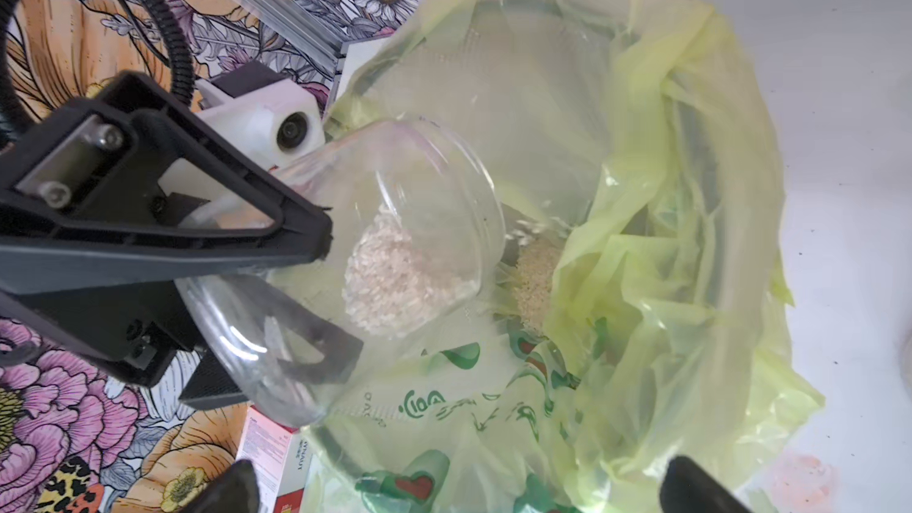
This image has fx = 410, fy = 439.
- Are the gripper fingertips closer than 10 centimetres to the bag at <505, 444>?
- Yes
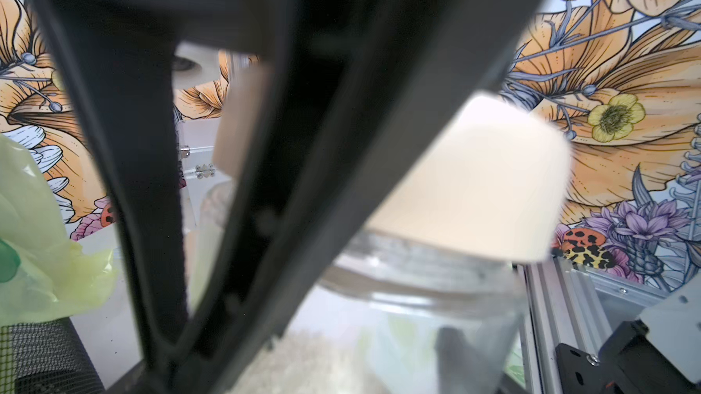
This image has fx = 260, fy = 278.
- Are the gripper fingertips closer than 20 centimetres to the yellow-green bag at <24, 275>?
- Yes
